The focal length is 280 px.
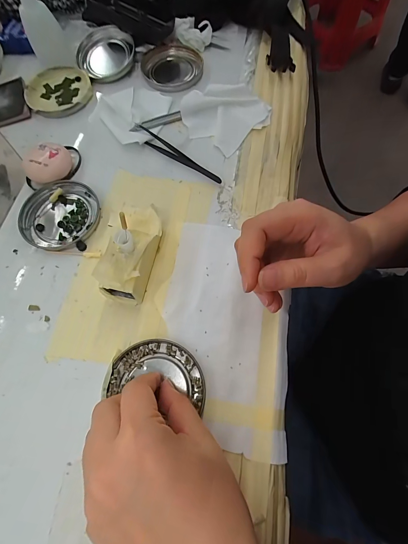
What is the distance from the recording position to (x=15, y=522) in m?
0.201

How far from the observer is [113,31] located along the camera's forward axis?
1.154 ft

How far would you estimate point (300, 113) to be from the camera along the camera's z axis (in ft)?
1.104

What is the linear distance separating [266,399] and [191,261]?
135 mm

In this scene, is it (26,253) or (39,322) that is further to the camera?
(26,253)

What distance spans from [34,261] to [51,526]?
0.701 feet

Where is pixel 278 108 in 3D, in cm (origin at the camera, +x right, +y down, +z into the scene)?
(8.8, -19.2, 32.6)

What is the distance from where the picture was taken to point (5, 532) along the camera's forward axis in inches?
7.80

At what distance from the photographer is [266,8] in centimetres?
38.7

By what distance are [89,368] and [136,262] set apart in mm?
98

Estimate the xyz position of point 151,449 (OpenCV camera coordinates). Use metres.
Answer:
(-0.026, 0.088, 0.138)

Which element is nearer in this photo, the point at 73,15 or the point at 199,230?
the point at 199,230

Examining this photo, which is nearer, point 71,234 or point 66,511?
point 66,511

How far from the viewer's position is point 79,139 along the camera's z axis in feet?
1.064

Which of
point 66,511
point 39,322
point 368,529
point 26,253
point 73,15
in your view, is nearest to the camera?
point 66,511

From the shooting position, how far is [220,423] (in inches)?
8.42

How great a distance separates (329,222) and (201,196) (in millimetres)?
142

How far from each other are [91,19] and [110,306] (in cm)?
39.2

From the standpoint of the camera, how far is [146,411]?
15.5 cm

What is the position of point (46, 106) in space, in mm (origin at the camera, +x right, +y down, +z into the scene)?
(-198, -208, 349)

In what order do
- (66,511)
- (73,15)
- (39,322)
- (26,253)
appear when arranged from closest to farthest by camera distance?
(66,511)
(39,322)
(26,253)
(73,15)

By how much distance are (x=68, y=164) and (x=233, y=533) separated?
1.090 ft

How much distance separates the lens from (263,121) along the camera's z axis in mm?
313
